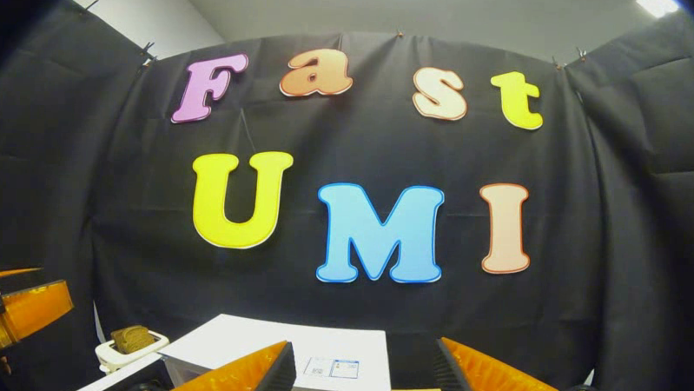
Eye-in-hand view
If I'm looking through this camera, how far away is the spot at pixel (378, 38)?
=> 34.3 inches
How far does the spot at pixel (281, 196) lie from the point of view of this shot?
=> 29.9 inches
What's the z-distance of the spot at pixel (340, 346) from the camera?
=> 18.1 inches
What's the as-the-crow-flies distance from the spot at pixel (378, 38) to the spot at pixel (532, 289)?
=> 43.3 inches
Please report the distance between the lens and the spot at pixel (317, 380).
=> 13.1 inches
